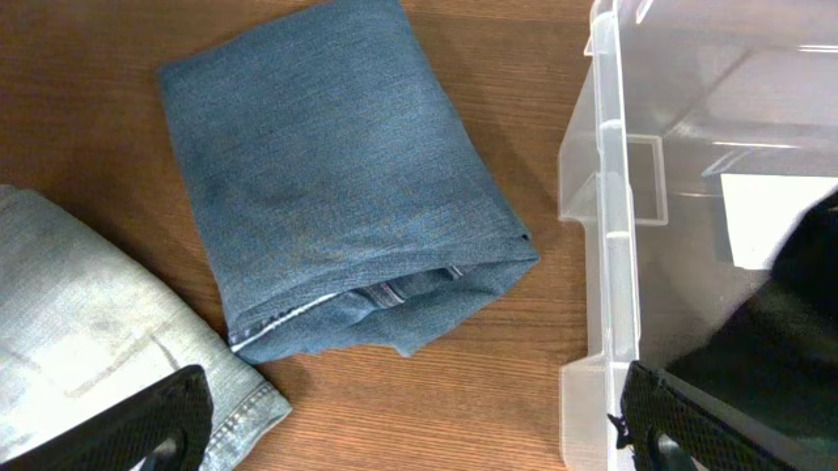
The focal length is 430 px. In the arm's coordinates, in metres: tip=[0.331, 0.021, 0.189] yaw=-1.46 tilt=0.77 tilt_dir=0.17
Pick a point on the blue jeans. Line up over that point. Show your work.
Blue jeans: pixel (364, 234)
Where the gripper would land: (433, 377)
Gap right in the picture ≈ -0.039 m
Gap up in the picture ≈ 0.080 m
Picture right, in the arm's axes = (cos(yaw), sin(yaw)) = (cos(-1.46), sin(-1.46)) = (0.111, -0.994)
Picture up, in the arm's axes = (-sin(yaw), cos(yaw)) = (0.994, 0.111)
Move = gap right × picture right + gap up × picture up = -0.039 × (0.111, -0.994) + 0.080 × (0.994, 0.111) = (0.075, 0.048) m
New position = tip + move = (0.331, 0.021) + (0.075, 0.048) = (0.406, 0.069) m
Length of the move = √(0.075² + 0.048²) = 0.089 m
Lined up before the move (within 0.02 m)? 0.089 ≥ 0.02, so no
